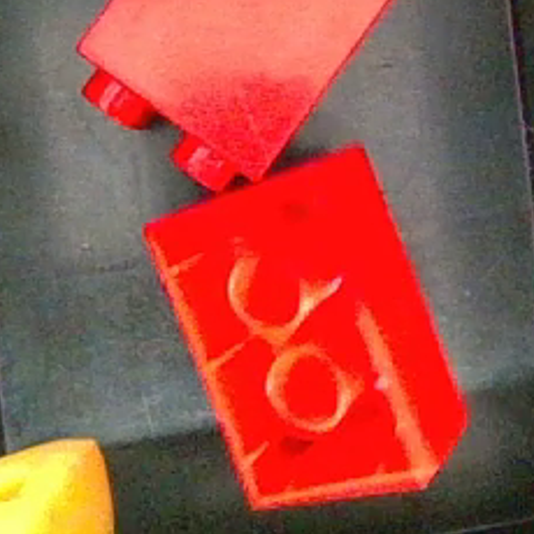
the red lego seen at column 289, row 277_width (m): 0.035
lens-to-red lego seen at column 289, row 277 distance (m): 0.127
